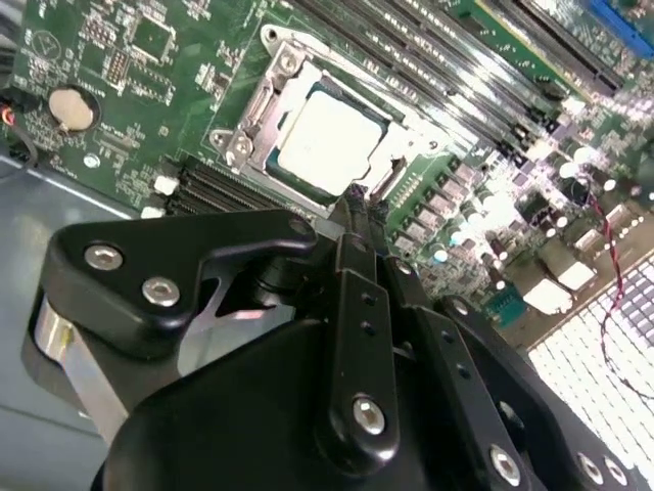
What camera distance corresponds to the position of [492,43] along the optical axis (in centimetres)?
17.9

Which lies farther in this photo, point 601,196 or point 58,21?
point 601,196

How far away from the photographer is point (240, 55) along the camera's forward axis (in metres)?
0.18

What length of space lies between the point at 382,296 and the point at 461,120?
0.447 ft

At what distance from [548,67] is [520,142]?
4.2cm

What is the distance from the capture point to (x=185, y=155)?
21.1cm

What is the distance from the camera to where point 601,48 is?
18.3 centimetres

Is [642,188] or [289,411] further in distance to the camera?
[642,188]

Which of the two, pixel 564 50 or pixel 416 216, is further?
pixel 416 216

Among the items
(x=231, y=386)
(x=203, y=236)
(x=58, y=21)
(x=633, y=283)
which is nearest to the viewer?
(x=231, y=386)

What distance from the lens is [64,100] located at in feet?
0.62

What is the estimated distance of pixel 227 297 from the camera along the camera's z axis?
104mm

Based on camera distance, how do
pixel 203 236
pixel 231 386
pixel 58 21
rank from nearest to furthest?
pixel 231 386
pixel 203 236
pixel 58 21

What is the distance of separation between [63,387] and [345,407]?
0.06 meters

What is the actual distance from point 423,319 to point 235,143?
0.472ft

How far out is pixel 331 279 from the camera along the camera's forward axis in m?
0.10

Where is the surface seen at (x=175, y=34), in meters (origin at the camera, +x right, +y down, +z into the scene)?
(-0.067, -0.094, 0.180)

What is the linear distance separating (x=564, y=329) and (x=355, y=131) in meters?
0.16

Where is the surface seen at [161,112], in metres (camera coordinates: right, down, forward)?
(-0.080, -0.065, 0.198)

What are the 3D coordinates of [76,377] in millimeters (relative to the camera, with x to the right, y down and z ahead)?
(-44, 24, 72)

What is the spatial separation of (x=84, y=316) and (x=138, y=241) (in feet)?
0.06

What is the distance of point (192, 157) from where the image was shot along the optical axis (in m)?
0.21

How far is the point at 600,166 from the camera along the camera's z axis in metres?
0.21
